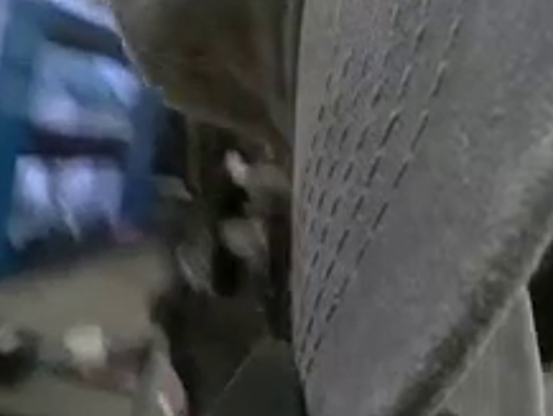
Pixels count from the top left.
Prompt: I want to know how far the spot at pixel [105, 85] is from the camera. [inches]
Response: It's about 53.8 inches away.

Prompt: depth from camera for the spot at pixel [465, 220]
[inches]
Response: Its depth is about 3.1 inches.

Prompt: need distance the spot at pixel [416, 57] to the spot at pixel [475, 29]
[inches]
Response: Looks like 0.3 inches.

